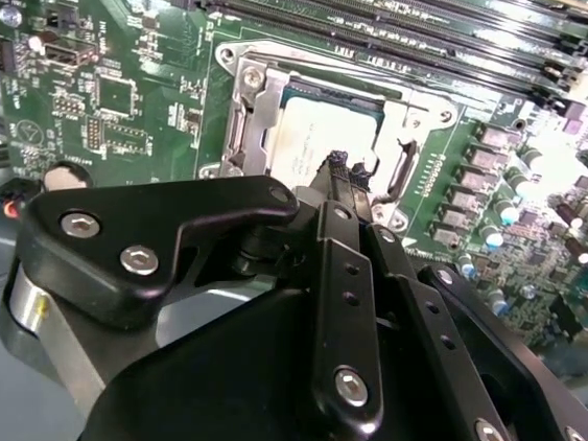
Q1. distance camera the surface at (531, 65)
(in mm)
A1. 156

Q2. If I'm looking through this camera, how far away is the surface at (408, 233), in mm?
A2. 205

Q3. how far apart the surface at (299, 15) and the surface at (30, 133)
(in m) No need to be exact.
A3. 0.14

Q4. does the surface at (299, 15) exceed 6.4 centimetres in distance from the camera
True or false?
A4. True

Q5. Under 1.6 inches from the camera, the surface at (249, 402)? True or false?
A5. False

